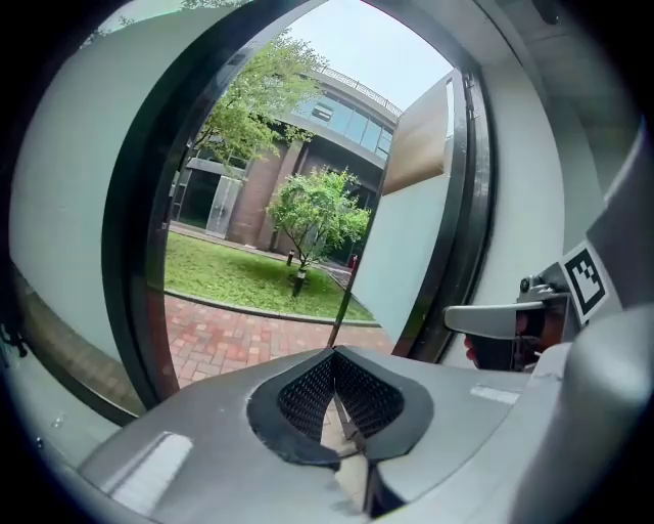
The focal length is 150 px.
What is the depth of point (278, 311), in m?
2.000
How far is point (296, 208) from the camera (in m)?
3.038
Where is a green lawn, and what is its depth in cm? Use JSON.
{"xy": [236, 280], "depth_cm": 249.3}
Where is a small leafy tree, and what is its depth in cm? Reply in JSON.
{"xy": [318, 211], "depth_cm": 306.3}
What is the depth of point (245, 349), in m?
1.188
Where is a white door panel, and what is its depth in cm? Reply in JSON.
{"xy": [409, 246], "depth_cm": 72.3}
